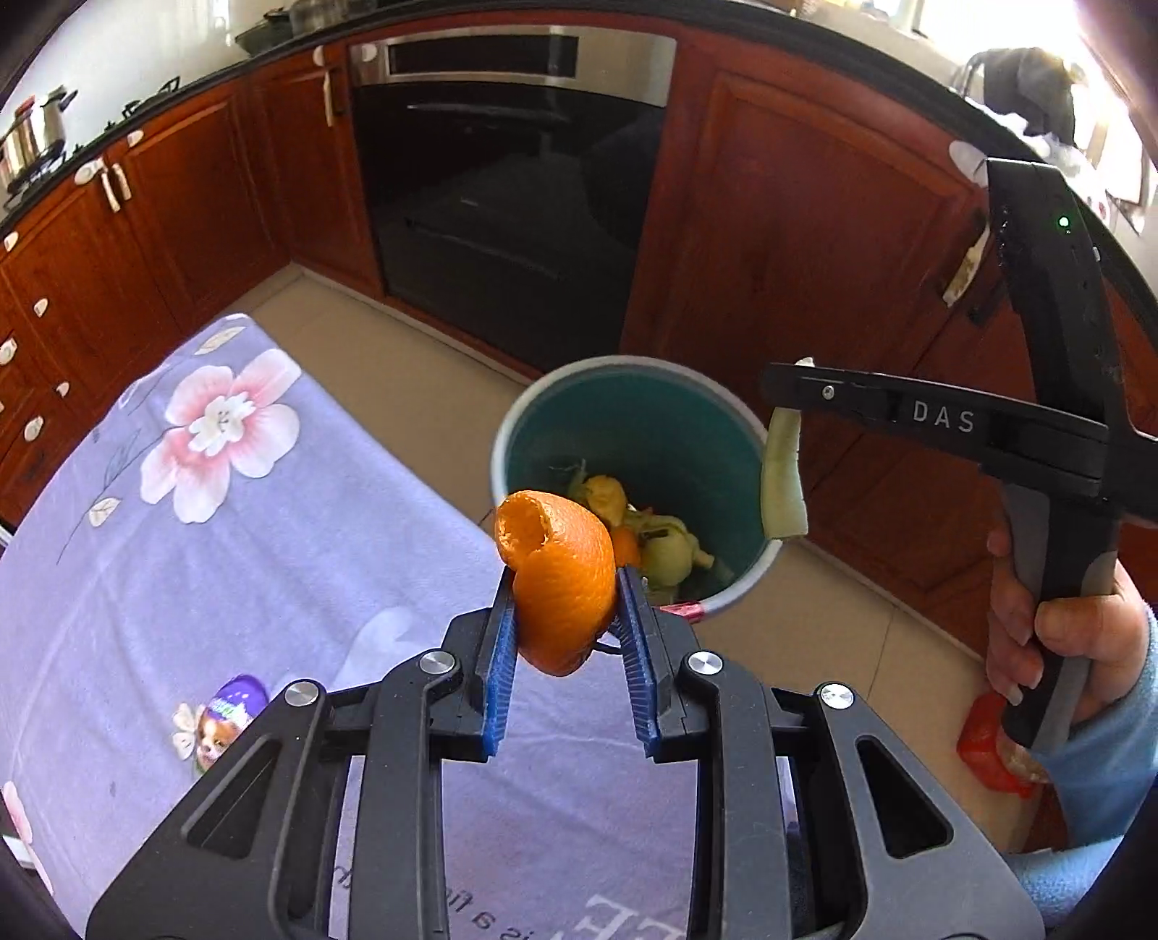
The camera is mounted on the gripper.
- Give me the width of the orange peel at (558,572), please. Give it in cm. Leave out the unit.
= 2.6
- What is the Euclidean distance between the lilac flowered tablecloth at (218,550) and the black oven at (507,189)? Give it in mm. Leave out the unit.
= 576
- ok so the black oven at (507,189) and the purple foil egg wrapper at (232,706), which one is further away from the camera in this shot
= black oven
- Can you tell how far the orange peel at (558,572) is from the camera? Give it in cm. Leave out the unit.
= 9.7
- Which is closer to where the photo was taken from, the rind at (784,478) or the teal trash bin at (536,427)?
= rind
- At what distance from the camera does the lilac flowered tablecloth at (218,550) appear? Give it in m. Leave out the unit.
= 0.208
